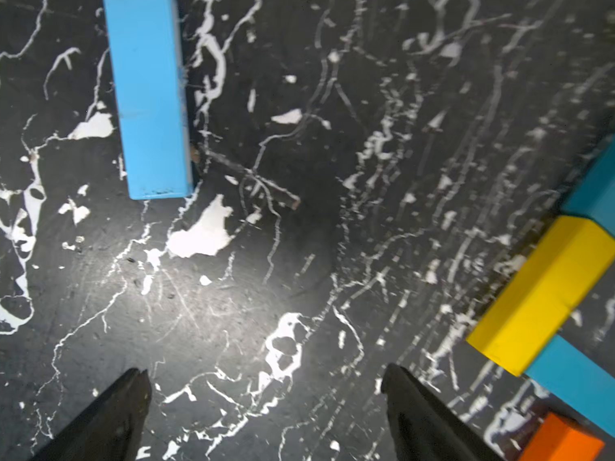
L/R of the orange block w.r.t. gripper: Right
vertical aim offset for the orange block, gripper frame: 4.5 inches down
